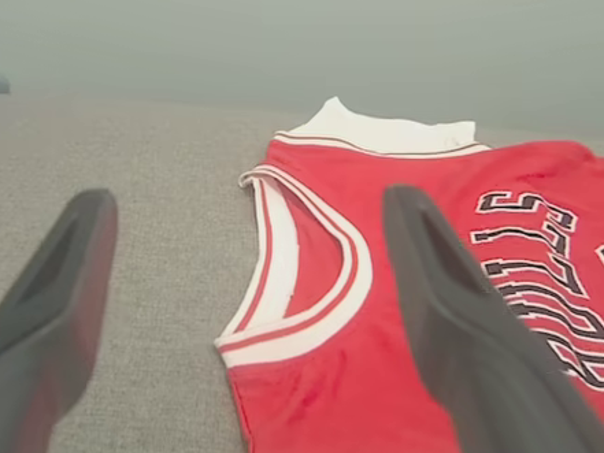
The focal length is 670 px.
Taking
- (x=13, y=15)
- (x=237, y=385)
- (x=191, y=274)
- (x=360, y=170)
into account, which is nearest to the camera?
(x=237, y=385)

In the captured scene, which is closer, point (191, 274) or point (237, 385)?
point (237, 385)

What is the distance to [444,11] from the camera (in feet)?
2.808

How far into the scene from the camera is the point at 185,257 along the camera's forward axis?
0.376m

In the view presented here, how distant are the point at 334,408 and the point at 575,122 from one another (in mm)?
751

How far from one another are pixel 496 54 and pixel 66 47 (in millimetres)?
583

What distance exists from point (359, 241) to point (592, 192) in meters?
0.192

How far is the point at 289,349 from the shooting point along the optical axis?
12.67 inches

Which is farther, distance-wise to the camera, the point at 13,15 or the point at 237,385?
the point at 13,15

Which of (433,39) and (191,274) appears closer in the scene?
(191,274)

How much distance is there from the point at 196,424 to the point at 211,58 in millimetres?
681

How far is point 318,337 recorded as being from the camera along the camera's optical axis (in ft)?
1.087

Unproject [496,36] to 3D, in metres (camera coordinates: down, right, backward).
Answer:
(-0.251, 0.256, -0.874)

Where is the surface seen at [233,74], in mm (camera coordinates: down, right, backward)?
(-210, -94, -905)

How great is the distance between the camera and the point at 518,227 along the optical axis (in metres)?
0.414

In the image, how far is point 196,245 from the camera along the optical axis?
386mm

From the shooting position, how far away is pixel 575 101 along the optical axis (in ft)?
3.046

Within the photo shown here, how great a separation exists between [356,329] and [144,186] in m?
0.178

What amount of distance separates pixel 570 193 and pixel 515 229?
7.8 cm

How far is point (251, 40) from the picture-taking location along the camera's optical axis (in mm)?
876

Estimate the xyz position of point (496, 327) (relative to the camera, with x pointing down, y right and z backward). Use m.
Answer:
(0.011, 0.022, -0.078)

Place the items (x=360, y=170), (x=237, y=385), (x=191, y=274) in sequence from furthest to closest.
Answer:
(x=360, y=170) > (x=191, y=274) > (x=237, y=385)

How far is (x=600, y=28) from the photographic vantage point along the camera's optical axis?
0.869 metres
